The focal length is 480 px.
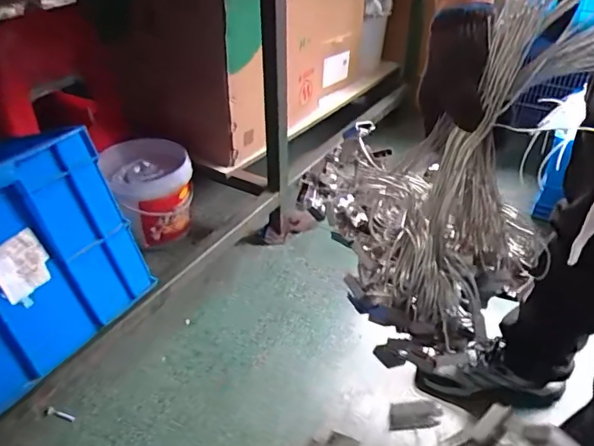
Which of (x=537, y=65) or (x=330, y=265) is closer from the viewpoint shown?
(x=537, y=65)

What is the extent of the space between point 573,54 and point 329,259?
860mm

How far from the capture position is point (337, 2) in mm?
1474

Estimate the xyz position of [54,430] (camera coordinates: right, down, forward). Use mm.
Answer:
(-440, 375, 872)

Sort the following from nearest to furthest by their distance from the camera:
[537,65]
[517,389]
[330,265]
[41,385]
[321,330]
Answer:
1. [537,65]
2. [41,385]
3. [517,389]
4. [321,330]
5. [330,265]

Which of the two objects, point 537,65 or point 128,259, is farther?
point 128,259

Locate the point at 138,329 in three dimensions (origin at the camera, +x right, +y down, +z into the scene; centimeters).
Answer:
(-30.7, 20.6, 93.3)

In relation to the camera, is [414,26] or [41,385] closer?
[41,385]

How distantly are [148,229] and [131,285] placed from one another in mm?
316

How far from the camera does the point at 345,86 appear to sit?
169.9cm

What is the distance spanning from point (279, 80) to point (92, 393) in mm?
743

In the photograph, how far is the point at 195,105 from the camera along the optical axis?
1.35 meters

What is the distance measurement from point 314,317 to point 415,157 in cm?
62.9

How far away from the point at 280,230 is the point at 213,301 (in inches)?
10.51

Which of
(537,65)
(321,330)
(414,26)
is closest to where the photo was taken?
(537,65)

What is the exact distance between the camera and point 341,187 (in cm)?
61.8

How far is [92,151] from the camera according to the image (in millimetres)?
843

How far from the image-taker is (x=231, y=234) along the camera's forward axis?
1.10 m

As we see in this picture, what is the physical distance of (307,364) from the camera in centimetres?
98.8

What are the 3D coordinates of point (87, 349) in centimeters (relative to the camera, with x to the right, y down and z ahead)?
(-36.1, 21.8, 82.8)

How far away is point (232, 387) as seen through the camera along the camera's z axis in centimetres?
93.9

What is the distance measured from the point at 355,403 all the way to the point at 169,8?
92.6 centimetres

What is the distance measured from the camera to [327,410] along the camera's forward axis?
0.91 m
